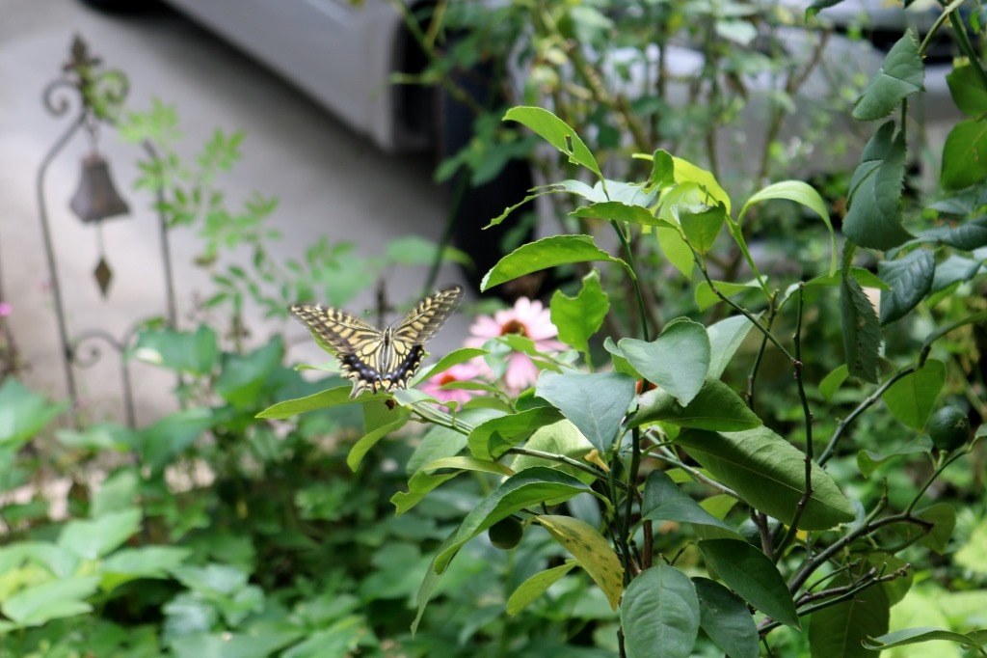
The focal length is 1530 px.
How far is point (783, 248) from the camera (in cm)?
178.0
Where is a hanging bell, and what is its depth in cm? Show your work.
Position in the image: (96, 193)
Endpoints: (91, 153), (100, 219)
Size in the image = √((100 − 91)² + (219 − 153)²) = 67 px
True size ≈ 7.5 cm
Distance from the camera = focal length × true size / size in the image = 1530 × 7.5 / 67 = 171.3 cm
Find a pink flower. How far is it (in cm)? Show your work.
Position in the image: (523, 326)
Endpoints: (516, 394), (520, 297)
Size in the image = √((520 − 516)² + (394 − 297)²) = 97 px
True size ≈ 6.4 cm
Distance from the camera = focal length × true size / size in the image = 1530 × 6.4 / 97 = 100.9 cm
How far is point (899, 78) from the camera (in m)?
0.674
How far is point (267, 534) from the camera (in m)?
1.401
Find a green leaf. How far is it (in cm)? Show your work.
Position in the image: (768, 475)
Endpoints: (683, 433), (853, 518)
Size in the image = √((853 − 683)² + (518 − 433)²) = 190 px
True size ≈ 8.5 cm
Distance from the camera = focal length × true size / size in the image = 1530 × 8.5 / 190 = 68.4 cm
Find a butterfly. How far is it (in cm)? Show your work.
Position in the image: (380, 344)
Endpoints: (319, 344), (455, 310)
Size in the image = √((455 − 319)² + (344 − 310)²) = 140 px
True size ≈ 7.0 cm
Distance from the camera = focal length × true size / size in the image = 1530 × 7.0 / 140 = 76.5 cm
